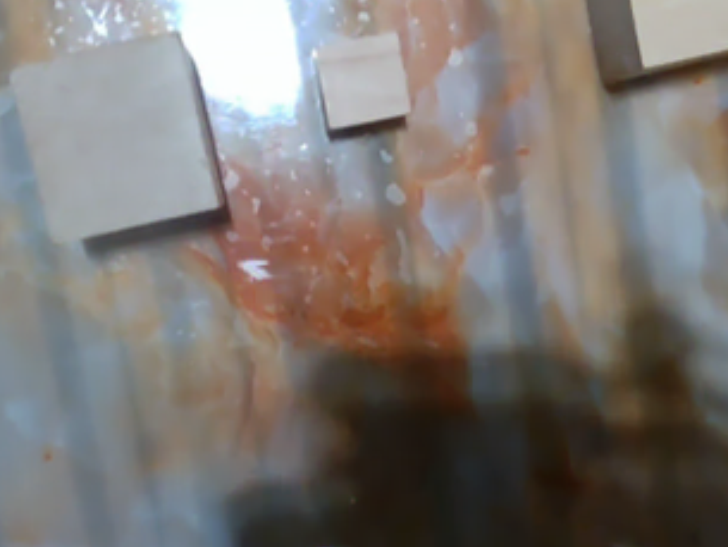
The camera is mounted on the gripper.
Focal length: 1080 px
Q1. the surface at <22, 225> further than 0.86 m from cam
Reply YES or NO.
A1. NO.

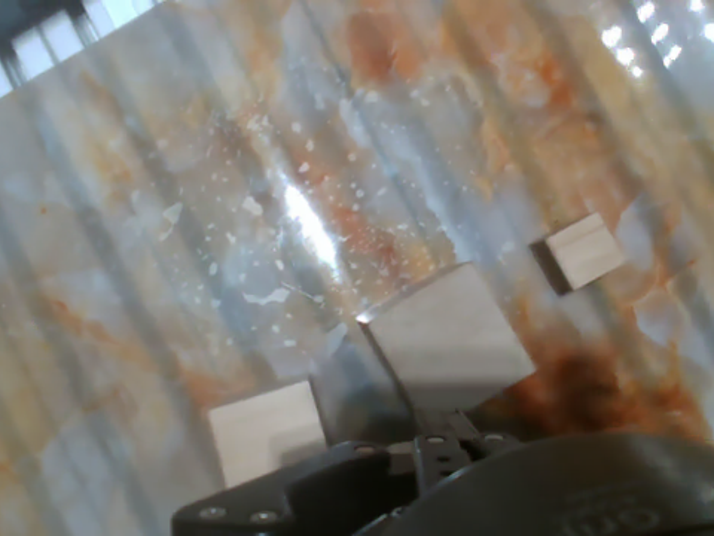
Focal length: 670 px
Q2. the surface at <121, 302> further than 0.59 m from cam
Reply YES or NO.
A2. NO.

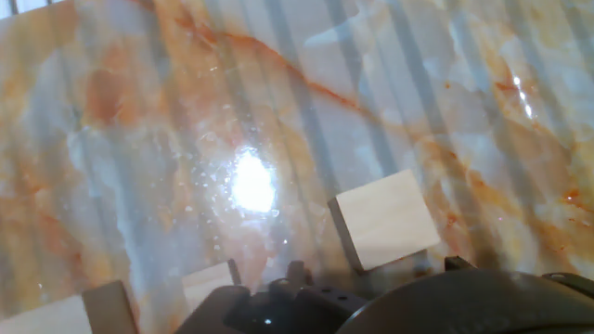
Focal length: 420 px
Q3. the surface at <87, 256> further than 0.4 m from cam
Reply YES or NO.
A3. NO.

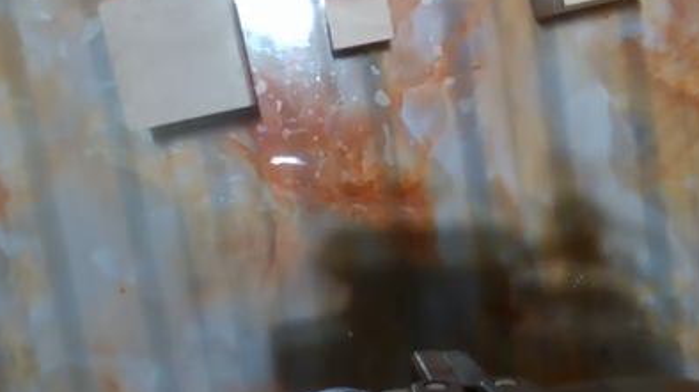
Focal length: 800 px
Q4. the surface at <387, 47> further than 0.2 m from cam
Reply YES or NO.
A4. YES.

